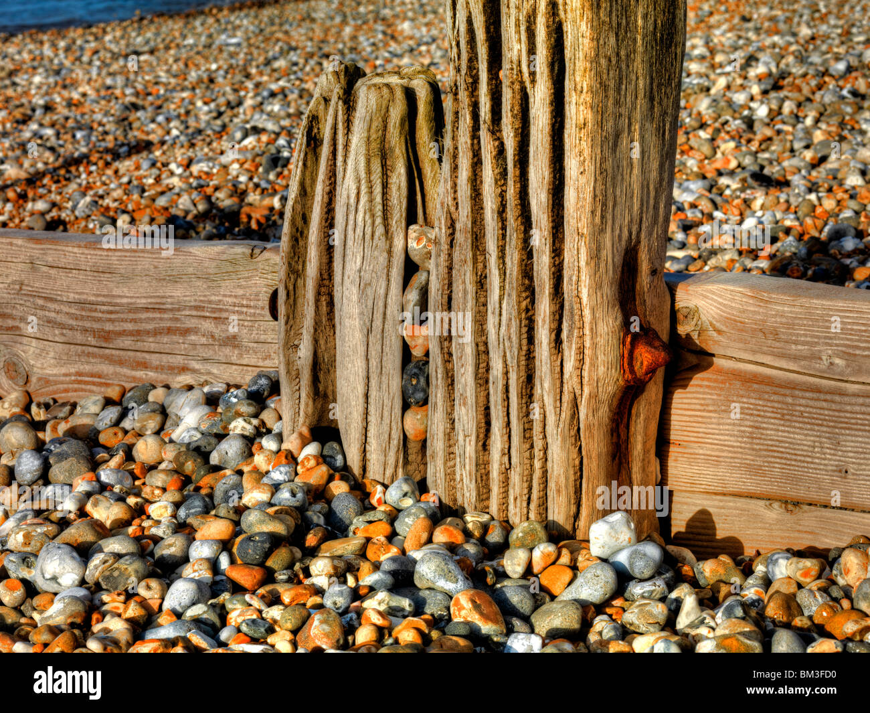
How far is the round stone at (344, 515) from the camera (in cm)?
280.1
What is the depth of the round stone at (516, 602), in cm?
233.2
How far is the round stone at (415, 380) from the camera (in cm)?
283.2
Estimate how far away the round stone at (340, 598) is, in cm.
232.2
